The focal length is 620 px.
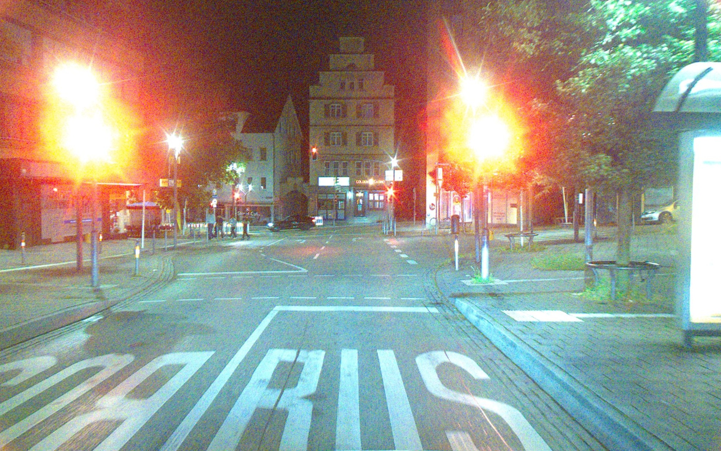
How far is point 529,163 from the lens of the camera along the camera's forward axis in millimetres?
11349

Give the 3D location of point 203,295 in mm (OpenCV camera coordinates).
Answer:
(-3075, 1313, 12207)

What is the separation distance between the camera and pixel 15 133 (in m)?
26.5

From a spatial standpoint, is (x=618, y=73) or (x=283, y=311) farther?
(x=283, y=311)

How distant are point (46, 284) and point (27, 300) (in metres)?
3.02

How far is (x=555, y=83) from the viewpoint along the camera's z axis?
31.8 feet

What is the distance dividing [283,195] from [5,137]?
147 ft

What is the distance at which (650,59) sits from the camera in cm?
885

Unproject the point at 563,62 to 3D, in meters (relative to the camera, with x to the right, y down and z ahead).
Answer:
(3.25, -2.48, 9.91)

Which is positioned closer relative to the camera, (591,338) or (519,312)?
(591,338)

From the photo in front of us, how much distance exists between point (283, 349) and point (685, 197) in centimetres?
470

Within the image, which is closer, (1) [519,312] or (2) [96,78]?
(1) [519,312]

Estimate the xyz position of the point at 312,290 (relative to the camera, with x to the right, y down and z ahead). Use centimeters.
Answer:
(-98, 127, 1268)

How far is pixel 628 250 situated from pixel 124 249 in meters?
23.2

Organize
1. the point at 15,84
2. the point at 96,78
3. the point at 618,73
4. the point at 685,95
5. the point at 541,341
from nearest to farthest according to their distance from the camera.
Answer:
the point at 685,95 < the point at 541,341 < the point at 618,73 < the point at 15,84 < the point at 96,78

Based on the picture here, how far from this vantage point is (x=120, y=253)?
2596 cm

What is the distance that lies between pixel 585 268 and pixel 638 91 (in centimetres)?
664

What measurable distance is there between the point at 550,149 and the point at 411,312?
3.37 metres

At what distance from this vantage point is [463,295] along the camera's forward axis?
11706 millimetres

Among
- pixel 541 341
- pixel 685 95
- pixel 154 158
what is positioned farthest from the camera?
pixel 154 158

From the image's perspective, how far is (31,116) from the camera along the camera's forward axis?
27377 millimetres

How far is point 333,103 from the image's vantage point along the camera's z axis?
2710 inches

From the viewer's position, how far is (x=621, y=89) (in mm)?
8871
